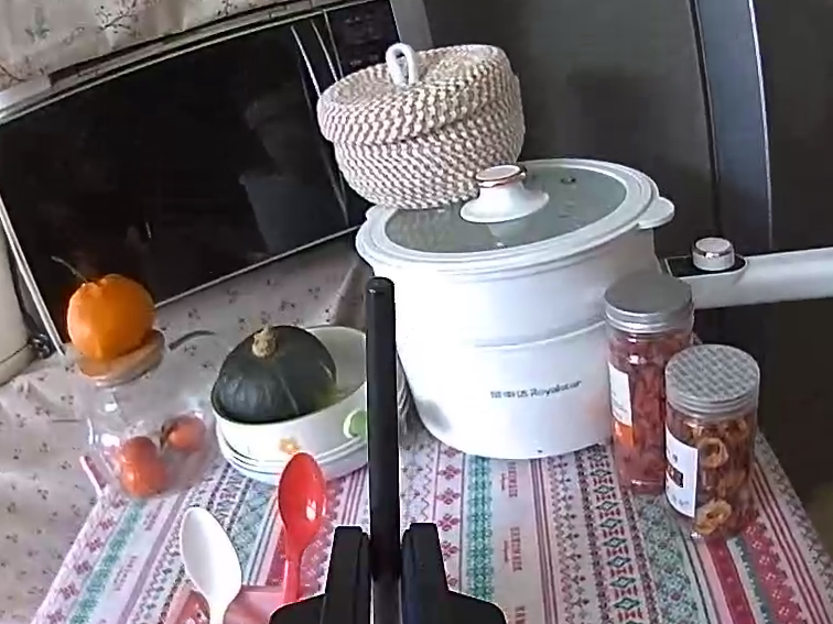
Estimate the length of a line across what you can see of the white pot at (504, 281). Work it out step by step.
Real span ≈ 21.4 cm
Opposite edges: (494, 168), (589, 444)
Span in the image = √((589 − 494)² + (444 − 168)²) = 292 px
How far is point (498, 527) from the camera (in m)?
0.46
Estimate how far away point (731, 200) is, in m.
0.56
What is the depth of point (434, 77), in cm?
51.0
